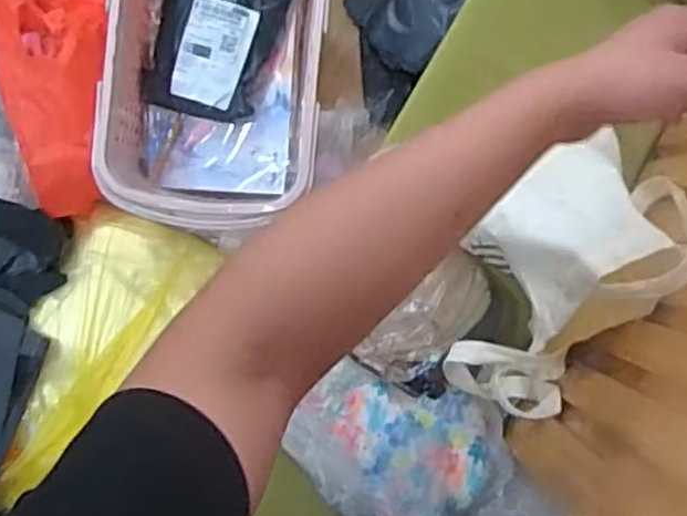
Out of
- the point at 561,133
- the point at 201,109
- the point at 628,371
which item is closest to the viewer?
the point at 561,133

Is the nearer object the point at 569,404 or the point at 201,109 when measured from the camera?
the point at 569,404

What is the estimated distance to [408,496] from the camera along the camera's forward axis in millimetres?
883

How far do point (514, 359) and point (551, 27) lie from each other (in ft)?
1.385

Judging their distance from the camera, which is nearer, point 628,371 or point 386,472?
point 628,371

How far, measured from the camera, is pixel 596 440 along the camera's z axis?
80.6cm

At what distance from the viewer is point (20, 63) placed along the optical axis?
1130 millimetres

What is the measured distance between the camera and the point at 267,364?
0.383 meters

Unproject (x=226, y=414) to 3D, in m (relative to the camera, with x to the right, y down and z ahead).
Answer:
(-0.055, 0.073, 0.370)

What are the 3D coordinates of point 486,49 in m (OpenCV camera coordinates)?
(0.176, -0.259, 0.978)

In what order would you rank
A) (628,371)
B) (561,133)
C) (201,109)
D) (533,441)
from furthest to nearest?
(201,109)
(533,441)
(628,371)
(561,133)

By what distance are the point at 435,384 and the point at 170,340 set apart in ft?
1.814

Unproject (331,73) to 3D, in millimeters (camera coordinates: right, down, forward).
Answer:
(-21, -305, 1292)

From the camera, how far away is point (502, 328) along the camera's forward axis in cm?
95.2

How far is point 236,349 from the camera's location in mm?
380

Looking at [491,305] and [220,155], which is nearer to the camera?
[491,305]

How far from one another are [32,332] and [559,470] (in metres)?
0.792

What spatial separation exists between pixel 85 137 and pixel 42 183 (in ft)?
0.299

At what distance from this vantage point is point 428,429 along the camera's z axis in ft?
2.942

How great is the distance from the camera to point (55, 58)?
3.670 ft

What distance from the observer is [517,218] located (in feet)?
2.543

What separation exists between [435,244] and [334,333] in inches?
2.97

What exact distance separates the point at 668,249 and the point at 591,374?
19.3cm
